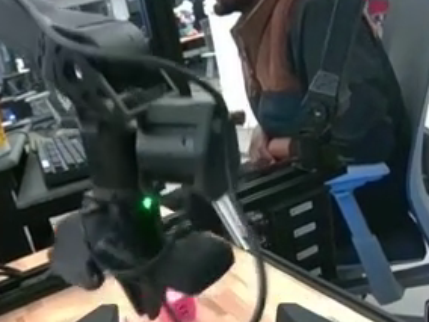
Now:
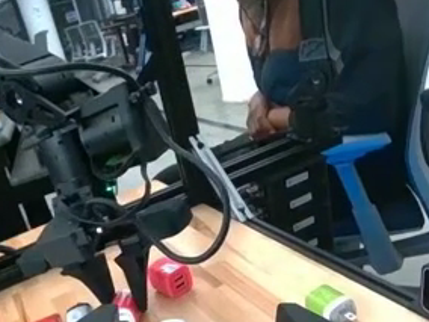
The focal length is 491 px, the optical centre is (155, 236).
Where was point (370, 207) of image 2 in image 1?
[371, 237]
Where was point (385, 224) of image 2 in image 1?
[386, 254]
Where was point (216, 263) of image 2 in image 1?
[222, 292]
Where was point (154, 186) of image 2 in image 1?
[164, 211]
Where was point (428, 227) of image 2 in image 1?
out of view
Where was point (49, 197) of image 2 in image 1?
[55, 219]
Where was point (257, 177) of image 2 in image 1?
[262, 205]
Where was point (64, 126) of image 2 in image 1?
moved
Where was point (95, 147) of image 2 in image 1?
moved
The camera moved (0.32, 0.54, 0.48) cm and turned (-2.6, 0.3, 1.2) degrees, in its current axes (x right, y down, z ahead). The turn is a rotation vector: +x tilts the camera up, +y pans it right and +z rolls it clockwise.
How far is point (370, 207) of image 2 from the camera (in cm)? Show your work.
Same point in image 1: (371, 237)
Lens distortion: small
With the camera's turn undone = (371, 237) rotated by (2.6, -0.3, -1.2) degrees = (368, 210)
Shift in y = 210 − 207 = 3 px, too small to triangulate
Depth ≈ 113.7 cm
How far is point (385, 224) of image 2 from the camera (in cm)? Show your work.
Same point in image 1: (386, 254)
Lens distortion: small
With the camera's turn undone = (386, 254) rotated by (2.6, -0.3, -1.2) degrees = (383, 227)
Shift in y = 227 − 224 = 3 px, too small to triangulate
Depth ≈ 122.2 cm
